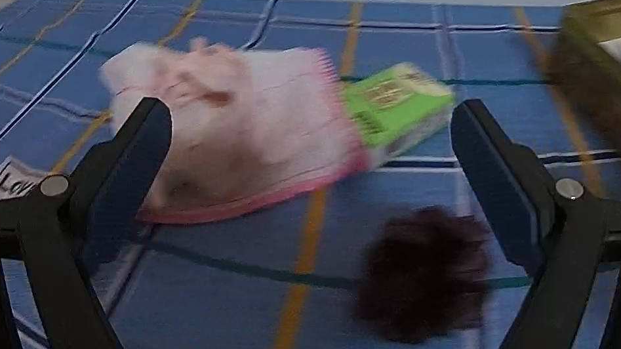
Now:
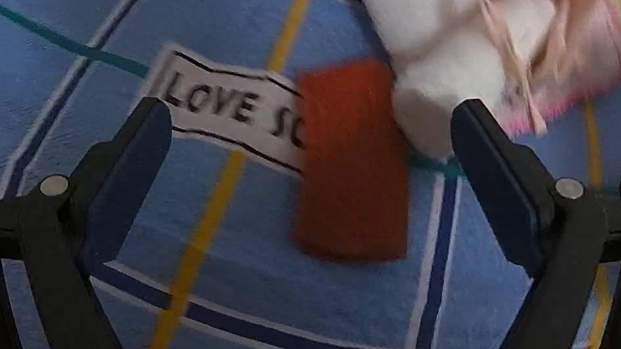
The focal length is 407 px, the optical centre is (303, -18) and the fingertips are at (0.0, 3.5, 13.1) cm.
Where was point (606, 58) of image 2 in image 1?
[321, 151]
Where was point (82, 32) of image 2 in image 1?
out of view
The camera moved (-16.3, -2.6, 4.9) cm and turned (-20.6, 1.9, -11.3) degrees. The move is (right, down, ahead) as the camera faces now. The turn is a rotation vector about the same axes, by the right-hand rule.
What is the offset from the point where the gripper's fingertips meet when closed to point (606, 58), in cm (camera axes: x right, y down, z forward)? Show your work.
Match in image 1: (321, 151)
Lens distortion: too large to triangulate
Depth ≈ 16.3 cm
Right of the camera ≈ 15.5 cm
Down from the camera ≈ 3.9 cm
Offset = (right, down, depth) − fingertips = (15.5, 3.9, 16.3) − (0.0, 3.5, 13.1) = (15.5, 0.4, 3.2) cm
If I closed now, would that point be between the fingertips? no
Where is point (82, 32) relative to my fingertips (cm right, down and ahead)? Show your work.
Match in image 1: out of view, so can't triangulate
Depth ≈ 17.3 cm
Right of the camera ≈ -10.5 cm
Down from the camera ≈ 2.4 cm
Offset = (right, down, depth) − fingertips = (-10.5, 2.4, 17.3) − (0.0, 3.5, 13.1) = (-10.5, -1.1, 4.2) cm
If I closed now, would that point be between the fingertips? no
